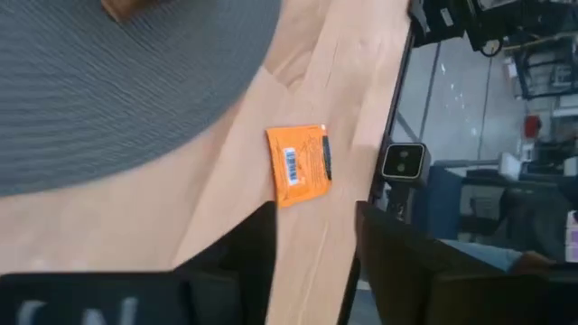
Query: Is the robot's tool lined up with the lone orange sachet, allowing 2 cm of error? Yes or no?
Result: no
Query: Let me know the depth of the lone orange sachet. Give it in centimeters.
Result: about 25.7 cm
